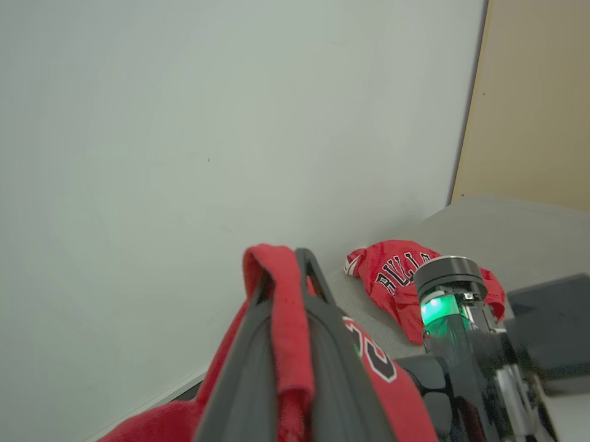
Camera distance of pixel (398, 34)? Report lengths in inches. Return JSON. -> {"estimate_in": 40}
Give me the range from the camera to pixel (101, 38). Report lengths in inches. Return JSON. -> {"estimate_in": 18}
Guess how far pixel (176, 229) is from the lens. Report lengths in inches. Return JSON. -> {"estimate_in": 25}
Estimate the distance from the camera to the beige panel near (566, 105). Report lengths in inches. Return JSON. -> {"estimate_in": 53}
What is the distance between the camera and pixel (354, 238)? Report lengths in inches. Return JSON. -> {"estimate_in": 46}
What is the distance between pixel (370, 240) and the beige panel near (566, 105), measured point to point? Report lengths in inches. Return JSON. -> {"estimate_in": 43}
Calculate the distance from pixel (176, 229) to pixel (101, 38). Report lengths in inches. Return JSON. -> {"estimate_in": 14}
